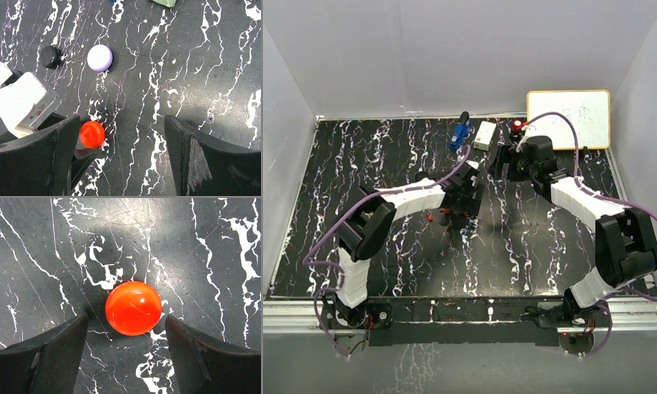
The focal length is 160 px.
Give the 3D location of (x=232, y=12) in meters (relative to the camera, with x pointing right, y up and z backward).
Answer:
(0.146, 0.124, -0.228)

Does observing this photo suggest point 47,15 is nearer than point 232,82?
No

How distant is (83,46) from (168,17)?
0.173 metres

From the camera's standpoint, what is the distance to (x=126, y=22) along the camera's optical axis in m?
0.292

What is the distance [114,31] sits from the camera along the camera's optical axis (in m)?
0.301

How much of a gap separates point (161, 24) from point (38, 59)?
291 millimetres

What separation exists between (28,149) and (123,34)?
0.266 m

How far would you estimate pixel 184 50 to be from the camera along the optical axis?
0.821ft

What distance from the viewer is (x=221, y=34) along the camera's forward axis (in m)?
0.232

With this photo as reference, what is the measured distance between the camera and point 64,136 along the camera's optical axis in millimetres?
110

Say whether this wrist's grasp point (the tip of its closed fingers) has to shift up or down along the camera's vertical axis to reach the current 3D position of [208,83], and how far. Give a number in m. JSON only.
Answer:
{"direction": "up", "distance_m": 0.040}

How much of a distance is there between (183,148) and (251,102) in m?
0.172

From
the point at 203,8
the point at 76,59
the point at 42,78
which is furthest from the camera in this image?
the point at 42,78

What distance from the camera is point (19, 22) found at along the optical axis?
411 mm

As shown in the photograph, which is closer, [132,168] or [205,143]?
[205,143]

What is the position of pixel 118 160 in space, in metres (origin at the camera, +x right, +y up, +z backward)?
(-0.021, -0.106, -0.280)

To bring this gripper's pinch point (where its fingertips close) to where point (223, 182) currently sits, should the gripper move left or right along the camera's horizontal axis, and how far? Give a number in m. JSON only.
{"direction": "right", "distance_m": 0.045}

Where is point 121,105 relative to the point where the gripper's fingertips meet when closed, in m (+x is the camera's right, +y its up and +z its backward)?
(-0.009, 0.006, -0.136)

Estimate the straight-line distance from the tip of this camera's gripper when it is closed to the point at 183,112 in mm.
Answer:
130

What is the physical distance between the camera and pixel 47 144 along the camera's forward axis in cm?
8.6

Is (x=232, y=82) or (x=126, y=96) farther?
(x=126, y=96)

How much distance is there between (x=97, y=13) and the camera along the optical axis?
31.9cm

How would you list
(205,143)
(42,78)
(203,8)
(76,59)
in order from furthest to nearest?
(42,78)
(76,59)
(203,8)
(205,143)

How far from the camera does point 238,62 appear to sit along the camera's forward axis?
0.221 metres

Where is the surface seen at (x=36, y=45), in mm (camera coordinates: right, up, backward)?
(-227, 129, -381)

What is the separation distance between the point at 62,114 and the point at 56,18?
219 mm

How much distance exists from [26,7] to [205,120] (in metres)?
0.489
